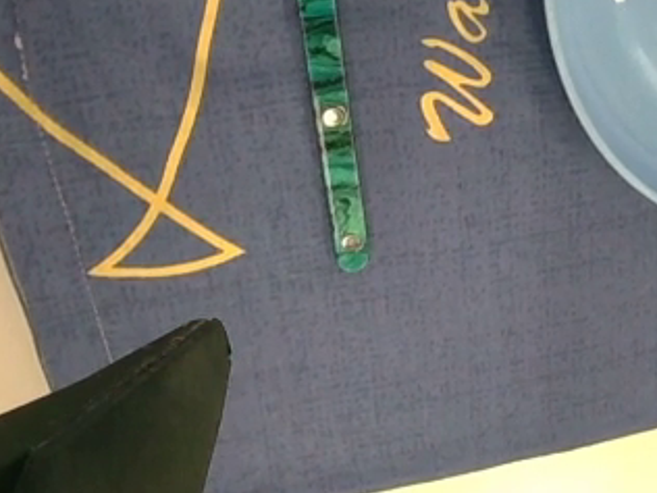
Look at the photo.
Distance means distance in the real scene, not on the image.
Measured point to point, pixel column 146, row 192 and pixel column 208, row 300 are 4.4 centimetres apart.
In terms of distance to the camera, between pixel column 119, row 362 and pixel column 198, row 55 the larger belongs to pixel column 198, row 55.
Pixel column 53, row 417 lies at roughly 10.3 centimetres from the camera.
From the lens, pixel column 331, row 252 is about 29.4 centimetres away.
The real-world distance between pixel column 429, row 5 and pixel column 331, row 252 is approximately 9.2 centimetres.
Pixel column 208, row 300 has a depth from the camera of 29.4 centimetres.
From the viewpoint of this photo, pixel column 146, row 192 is 27.7 centimetres away.
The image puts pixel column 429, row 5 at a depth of 26.2 centimetres.
